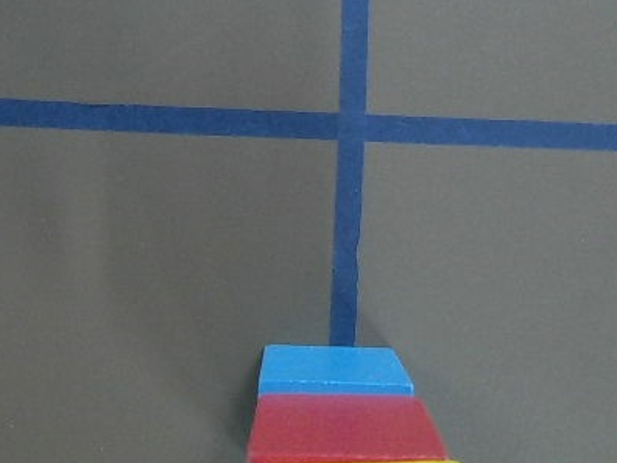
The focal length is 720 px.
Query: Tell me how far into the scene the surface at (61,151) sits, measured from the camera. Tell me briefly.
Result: 0.267 meters or so.
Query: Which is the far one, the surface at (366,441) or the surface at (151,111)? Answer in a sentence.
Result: It would be the surface at (151,111).
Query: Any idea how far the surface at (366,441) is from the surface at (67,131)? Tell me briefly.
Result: Looks like 0.159 meters.
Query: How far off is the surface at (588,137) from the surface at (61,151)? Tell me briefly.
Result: Just about 0.195 meters.
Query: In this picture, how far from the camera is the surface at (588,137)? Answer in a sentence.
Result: It's roughly 0.268 meters from the lens.
